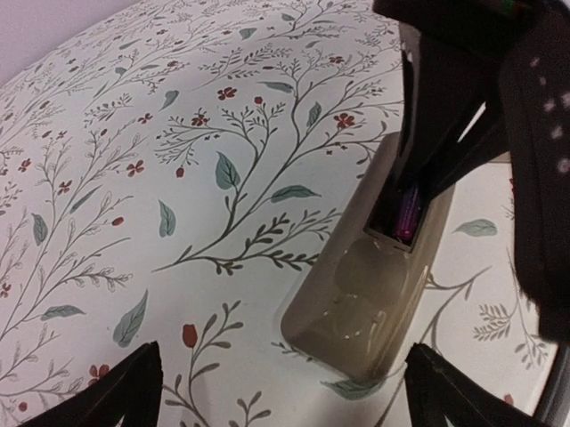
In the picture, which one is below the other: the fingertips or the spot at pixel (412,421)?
In the picture, the spot at pixel (412,421) is below the fingertips.
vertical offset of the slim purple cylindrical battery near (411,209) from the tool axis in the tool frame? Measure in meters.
The up/down move of the end effector in its own frame that lines it up with the slim purple cylindrical battery near (411,209) is 0.032 m up.
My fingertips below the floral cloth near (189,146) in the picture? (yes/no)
Yes.
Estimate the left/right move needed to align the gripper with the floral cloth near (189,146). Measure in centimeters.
Should be 6.4 cm left.
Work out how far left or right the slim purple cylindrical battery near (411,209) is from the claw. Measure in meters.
0.057 m right to line up with the slim purple cylindrical battery near (411,209).
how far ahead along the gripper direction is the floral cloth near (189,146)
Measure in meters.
Around 0.132 m forward.
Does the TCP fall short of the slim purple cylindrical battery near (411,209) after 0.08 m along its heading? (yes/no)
No.
